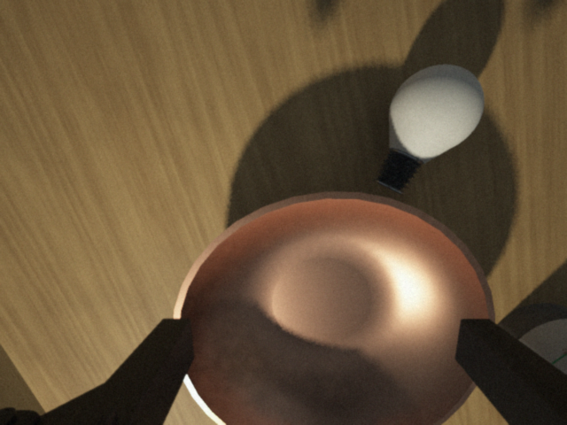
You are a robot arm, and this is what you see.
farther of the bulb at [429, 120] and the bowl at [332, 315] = The bowl.
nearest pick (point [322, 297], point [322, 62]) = Point [322, 62].
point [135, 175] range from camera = 14 centimetres.
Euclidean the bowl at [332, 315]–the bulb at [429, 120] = 12 centimetres.
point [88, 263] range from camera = 16 centimetres.
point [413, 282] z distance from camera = 15 centimetres.
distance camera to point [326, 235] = 15 centimetres.
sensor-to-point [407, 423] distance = 14 centimetres.
